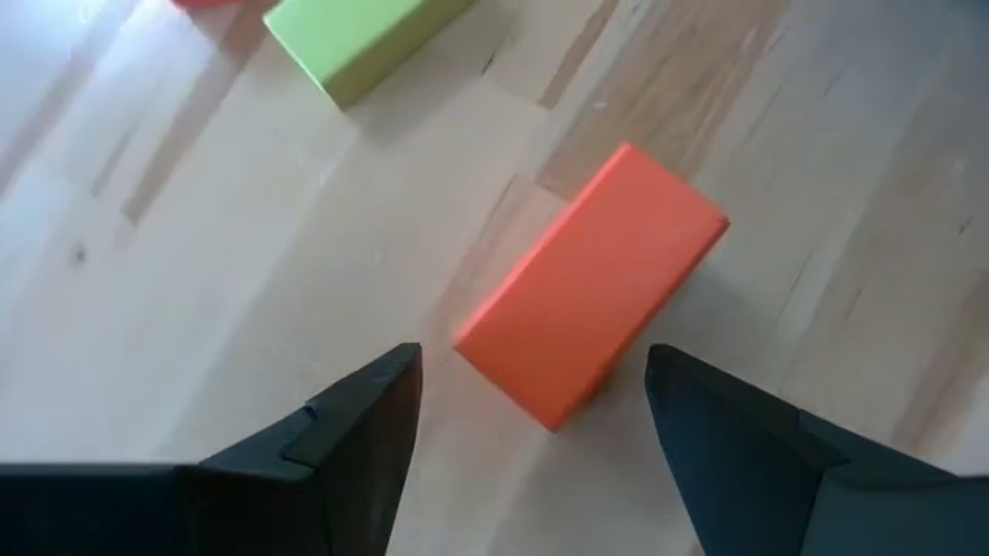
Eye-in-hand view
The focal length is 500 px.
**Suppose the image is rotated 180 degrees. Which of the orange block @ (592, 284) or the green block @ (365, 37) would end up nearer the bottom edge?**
The green block.

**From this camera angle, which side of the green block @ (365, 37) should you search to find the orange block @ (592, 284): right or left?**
Right.

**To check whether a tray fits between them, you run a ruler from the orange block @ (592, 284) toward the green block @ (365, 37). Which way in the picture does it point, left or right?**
Left.

